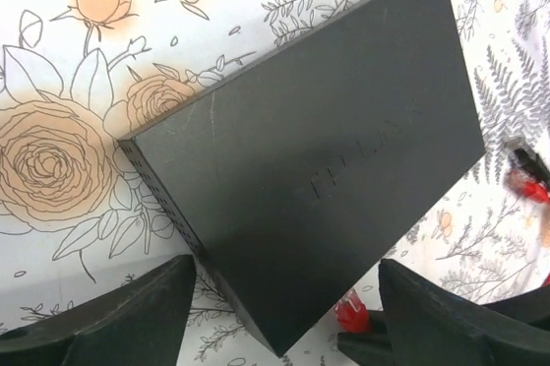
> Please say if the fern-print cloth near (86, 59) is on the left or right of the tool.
Left.
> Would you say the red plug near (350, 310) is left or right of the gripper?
Right.
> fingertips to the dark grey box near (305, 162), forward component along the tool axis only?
2.6 cm.
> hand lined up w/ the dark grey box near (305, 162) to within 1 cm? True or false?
False.
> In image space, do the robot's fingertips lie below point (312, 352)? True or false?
False.
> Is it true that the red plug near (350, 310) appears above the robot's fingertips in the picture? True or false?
False.
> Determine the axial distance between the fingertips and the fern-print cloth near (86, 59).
3.6 cm.
